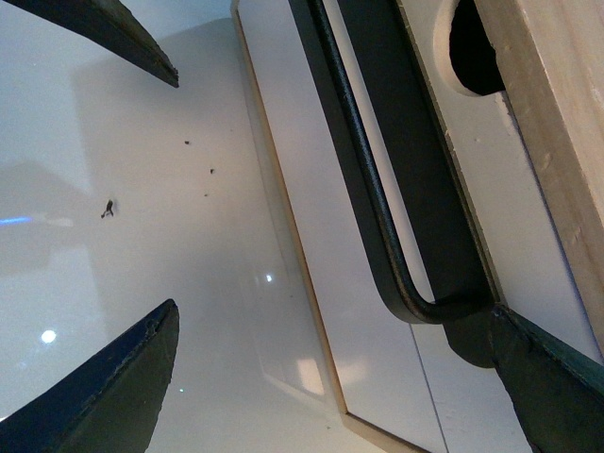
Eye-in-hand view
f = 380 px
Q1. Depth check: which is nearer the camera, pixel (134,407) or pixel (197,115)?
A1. pixel (134,407)

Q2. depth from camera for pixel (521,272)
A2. 11.9 cm

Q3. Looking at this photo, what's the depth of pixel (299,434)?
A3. 27.0 cm

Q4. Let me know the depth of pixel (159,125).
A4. 28.0 cm

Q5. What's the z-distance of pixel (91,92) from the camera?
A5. 26.9 cm

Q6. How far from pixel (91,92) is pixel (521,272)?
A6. 29.1 cm

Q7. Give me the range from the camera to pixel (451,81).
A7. 13.2 cm

